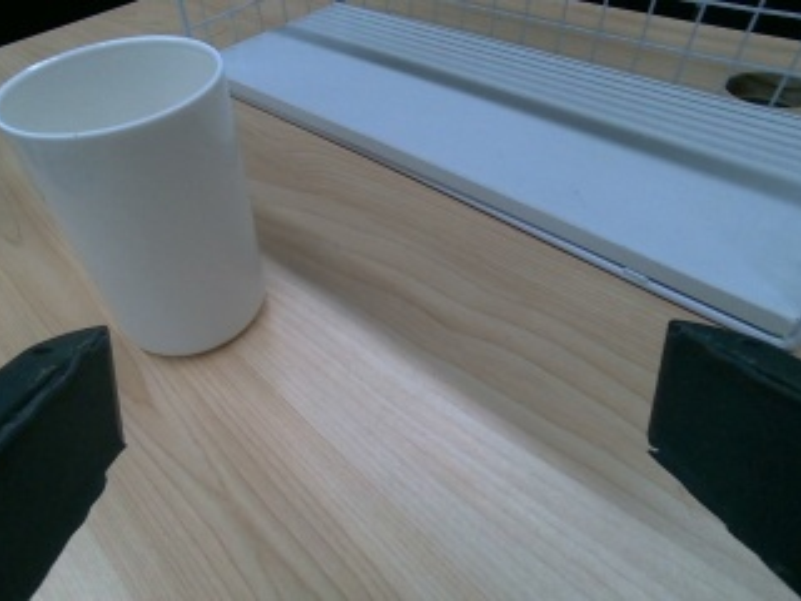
What is the real-world size of the white cup at (161, 161) at its longest?

116 millimeters

How far from the camera would you say the thin lip is?

190 millimeters

Not the length, the width: how wide is the white cup at (161, 161)?

62 millimeters

How much distance separates the camera from the white cup at (161, 161)?

156 millimeters

Give an estimate of the distance between the white cup at (161, 161) and the thin lip at (168, 41).

63 millimeters

